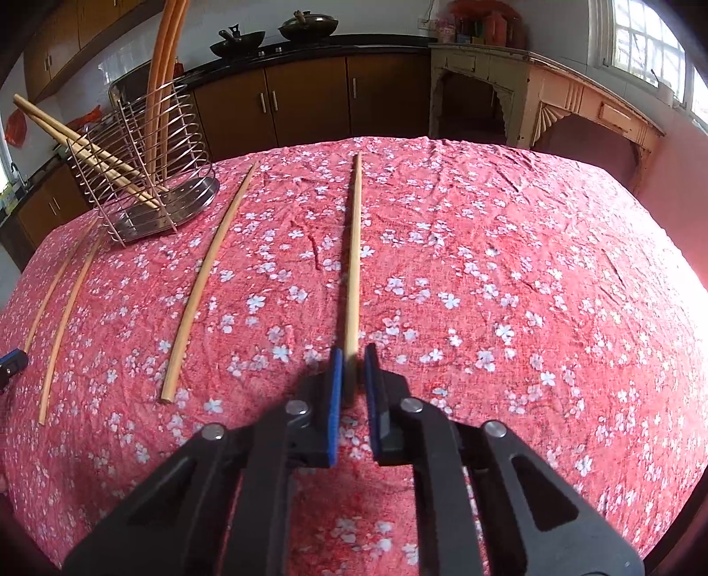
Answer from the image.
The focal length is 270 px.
pixel (x=267, y=278) camera depth: 16.8 centimetres.
estimated 3D distance, pixel (x=141, y=286) to pixel (x=353, y=140): 28.9 centimetres.
distance from pixel (x=267, y=278) to pixel (x=226, y=395): 7.8 centimetres.
range to pixel (x=353, y=140): 31.1 centimetres.
d(pixel (x=367, y=318), pixel (x=333, y=220)): 9.3 centimetres.
depth reading for pixel (x=333, y=220): 20.4 centimetres.
distance from camera to pixel (x=544, y=409): 10.3 centimetres.
pixel (x=367, y=318) depth (from camera): 14.6 centimetres.
